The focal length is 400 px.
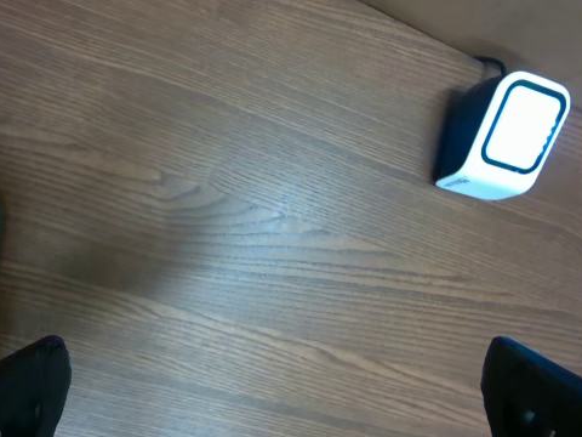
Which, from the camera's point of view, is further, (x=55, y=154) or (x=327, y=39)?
(x=327, y=39)

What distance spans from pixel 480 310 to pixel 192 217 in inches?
14.12

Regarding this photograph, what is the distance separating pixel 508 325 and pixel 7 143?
1.914 feet

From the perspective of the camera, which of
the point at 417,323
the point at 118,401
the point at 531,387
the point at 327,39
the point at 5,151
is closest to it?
the point at 531,387

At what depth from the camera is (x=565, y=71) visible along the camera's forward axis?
0.466 meters

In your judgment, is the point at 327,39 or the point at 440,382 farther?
the point at 440,382

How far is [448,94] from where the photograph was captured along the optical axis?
471 millimetres

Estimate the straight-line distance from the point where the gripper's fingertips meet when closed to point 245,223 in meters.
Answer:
0.314

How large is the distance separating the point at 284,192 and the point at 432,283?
206 mm

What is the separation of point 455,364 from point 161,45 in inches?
18.93

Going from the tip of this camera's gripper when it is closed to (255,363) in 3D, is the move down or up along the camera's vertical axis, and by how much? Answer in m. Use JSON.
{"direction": "down", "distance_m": 0.117}

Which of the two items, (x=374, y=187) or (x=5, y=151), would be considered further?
(x=374, y=187)

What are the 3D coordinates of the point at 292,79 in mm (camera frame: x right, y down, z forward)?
(1, -147, 419)

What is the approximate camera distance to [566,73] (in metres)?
0.469

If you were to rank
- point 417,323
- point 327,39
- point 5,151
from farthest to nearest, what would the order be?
point 417,323, point 327,39, point 5,151

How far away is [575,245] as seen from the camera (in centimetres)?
52.5

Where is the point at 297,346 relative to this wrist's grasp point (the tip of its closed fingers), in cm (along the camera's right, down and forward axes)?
(1.2, 10.2, 32.6)

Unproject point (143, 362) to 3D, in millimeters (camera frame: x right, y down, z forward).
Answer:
(-145, 141, 377)

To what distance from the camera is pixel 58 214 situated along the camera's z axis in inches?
13.99

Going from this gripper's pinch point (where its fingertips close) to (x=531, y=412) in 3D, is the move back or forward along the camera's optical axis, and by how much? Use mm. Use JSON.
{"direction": "back", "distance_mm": 24}

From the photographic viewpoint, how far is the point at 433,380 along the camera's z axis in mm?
467

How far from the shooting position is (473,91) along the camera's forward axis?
43.1 cm

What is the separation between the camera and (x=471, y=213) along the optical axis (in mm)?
481

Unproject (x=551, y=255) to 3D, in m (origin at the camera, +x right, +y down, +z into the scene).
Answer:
(0.330, 0.047, 0.514)

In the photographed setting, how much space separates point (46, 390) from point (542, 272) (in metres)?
0.567

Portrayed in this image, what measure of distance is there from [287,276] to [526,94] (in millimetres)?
297

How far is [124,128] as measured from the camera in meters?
0.372
